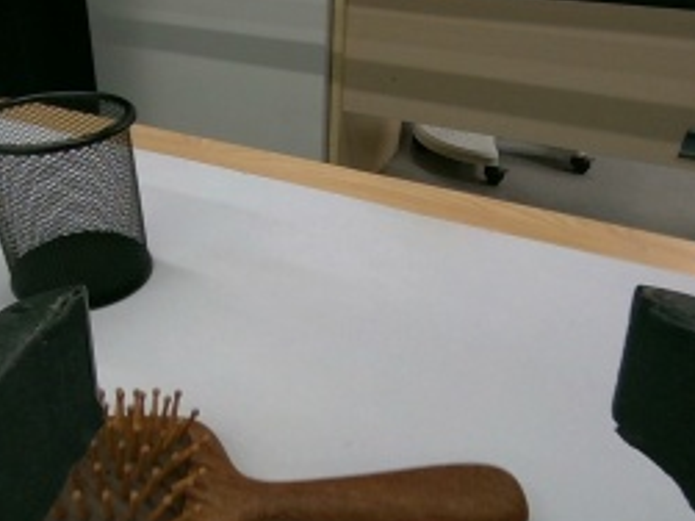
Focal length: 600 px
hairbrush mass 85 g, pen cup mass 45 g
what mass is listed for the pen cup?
45 g
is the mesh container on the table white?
No, the mesh container is black.
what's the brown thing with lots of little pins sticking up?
a wooden hairbrush
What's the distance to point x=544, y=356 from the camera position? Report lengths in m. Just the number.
0.317
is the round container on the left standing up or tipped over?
It's standing upright.
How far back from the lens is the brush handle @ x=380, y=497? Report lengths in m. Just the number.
0.219
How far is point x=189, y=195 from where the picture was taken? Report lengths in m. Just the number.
0.452
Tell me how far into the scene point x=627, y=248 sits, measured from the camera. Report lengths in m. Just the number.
0.458
